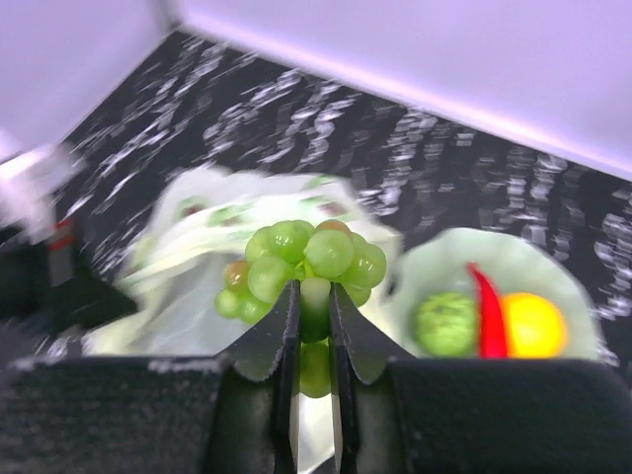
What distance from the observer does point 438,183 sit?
57.7 centimetres

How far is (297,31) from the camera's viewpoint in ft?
2.178

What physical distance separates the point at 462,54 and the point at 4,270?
60.0 centimetres

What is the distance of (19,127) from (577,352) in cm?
84.6

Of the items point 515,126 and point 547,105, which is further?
point 515,126

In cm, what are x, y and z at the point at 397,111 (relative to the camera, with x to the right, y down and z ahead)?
(12.9, -21.7, 64.2)

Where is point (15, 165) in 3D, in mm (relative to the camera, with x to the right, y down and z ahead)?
(-226, -56, 284)

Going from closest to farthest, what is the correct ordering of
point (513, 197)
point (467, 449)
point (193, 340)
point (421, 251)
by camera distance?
point (467, 449), point (193, 340), point (421, 251), point (513, 197)

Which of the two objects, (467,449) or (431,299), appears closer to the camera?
(467,449)

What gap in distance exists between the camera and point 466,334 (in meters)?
0.408

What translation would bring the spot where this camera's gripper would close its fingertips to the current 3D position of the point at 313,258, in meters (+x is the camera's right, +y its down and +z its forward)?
(-0.001, -0.013, 0.002)

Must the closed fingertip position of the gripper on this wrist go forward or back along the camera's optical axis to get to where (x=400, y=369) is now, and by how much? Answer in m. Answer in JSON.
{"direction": "back", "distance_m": 0.112}

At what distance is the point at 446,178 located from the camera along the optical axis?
1.902ft

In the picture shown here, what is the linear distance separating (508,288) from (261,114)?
18.21 inches

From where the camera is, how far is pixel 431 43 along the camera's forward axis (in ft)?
1.867

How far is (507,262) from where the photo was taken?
18.53 inches

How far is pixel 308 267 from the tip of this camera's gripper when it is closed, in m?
0.013

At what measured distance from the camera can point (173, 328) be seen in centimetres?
42.1

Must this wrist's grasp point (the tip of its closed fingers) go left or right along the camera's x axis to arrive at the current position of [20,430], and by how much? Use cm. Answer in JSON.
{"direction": "left", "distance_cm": 2.2}

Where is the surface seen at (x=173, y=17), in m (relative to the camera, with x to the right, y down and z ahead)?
(-0.293, -0.448, 0.764)

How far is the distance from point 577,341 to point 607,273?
0.152 metres

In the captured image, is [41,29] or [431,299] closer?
[431,299]

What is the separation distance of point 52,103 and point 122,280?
0.452 metres

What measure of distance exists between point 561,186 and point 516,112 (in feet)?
0.435

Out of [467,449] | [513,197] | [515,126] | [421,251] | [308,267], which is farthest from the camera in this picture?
[515,126]

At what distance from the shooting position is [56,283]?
1.002 ft

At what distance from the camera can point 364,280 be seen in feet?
0.543
